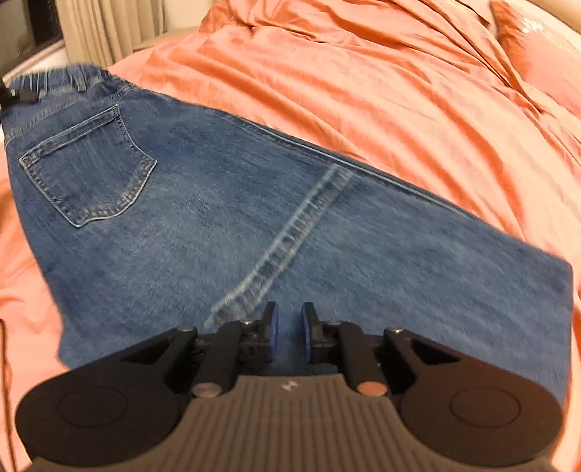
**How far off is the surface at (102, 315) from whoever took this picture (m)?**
Around 0.152 metres.

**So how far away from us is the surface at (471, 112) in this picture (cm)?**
Around 34.4 centimetres.

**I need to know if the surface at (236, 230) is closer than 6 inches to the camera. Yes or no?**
No.

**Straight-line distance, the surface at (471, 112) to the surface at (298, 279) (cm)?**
Around 39.8 centimetres.

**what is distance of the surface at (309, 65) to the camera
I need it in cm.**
Around 43.7 centimetres.

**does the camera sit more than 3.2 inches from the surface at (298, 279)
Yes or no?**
Yes.

